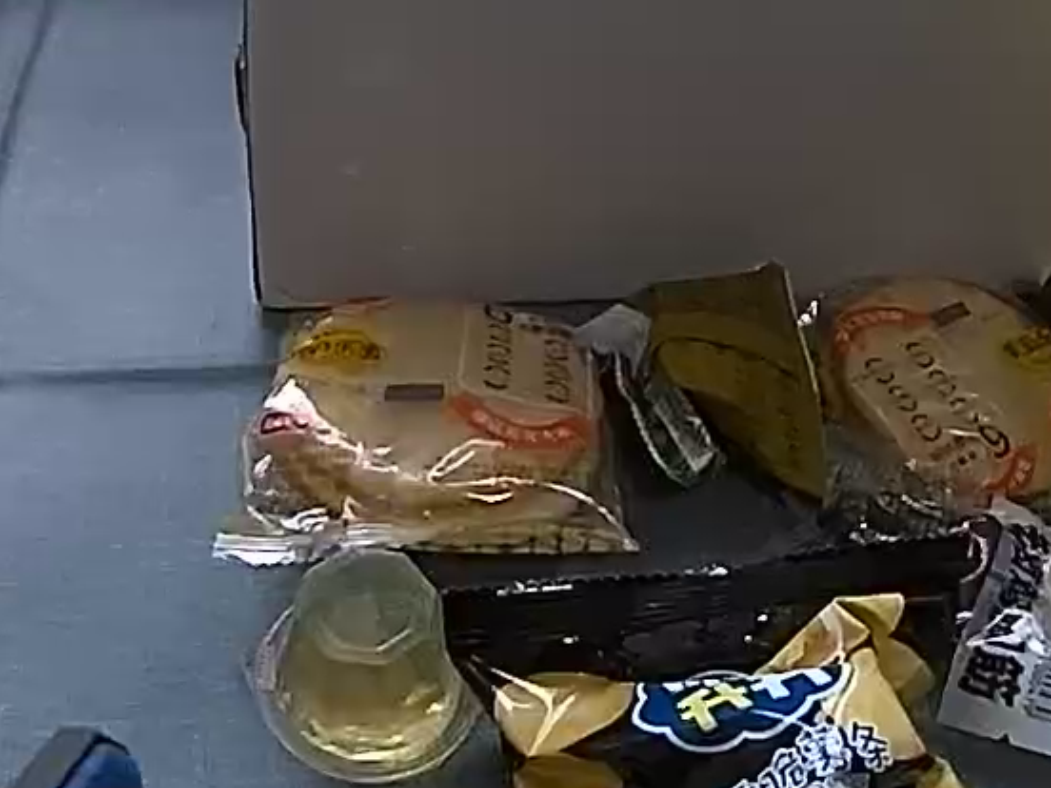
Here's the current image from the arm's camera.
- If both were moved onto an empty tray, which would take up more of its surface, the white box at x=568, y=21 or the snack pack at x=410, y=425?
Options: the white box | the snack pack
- the white box
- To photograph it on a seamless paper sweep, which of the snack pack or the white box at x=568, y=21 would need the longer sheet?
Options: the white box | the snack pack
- the white box
